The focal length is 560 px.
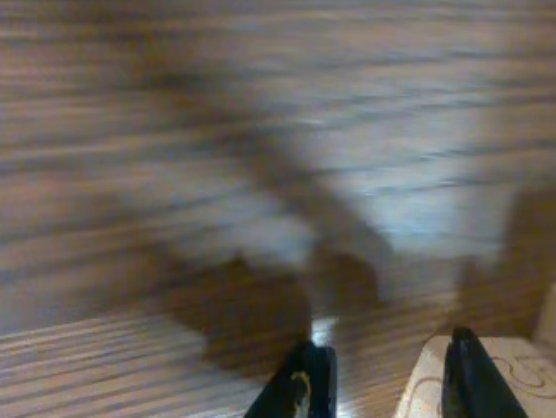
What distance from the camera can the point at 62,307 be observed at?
8.0cm

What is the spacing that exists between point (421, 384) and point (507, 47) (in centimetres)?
6.5

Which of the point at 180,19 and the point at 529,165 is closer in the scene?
the point at 180,19

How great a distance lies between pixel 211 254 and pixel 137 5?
0.116 feet

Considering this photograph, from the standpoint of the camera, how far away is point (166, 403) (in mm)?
92

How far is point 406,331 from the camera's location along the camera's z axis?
10.5 cm

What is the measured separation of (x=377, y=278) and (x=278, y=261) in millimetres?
20

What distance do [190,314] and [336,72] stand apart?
0.137ft

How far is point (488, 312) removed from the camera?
11.1cm

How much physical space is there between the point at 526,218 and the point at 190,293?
65 millimetres

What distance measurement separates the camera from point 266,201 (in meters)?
0.083

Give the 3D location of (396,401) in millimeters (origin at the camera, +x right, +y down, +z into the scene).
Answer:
(24, 39, 112)

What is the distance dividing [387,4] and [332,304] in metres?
0.050

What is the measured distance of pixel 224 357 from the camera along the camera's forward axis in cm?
9.2

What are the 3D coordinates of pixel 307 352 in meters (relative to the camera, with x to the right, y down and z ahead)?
(0.005, 0.022, 0.086)

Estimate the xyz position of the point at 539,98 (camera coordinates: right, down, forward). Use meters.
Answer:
(0.047, -0.020, 0.094)

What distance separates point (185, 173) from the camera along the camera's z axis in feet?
0.255

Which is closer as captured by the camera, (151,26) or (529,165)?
(151,26)

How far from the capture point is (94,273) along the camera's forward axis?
0.260 ft

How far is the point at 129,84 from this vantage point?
0.071 meters
